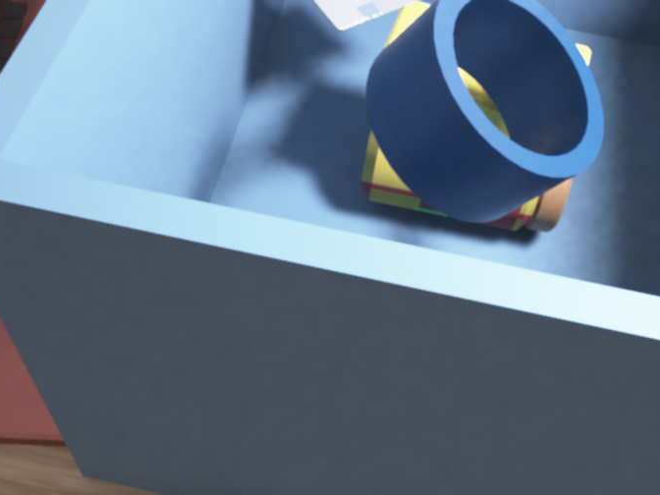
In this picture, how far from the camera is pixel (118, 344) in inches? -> 10.4in
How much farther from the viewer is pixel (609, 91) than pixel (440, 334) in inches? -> 13.5in
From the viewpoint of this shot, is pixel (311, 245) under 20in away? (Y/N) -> Y
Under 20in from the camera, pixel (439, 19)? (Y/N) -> Y
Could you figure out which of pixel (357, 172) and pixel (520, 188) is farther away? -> Pixel (357, 172)
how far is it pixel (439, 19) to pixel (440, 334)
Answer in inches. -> 6.2in
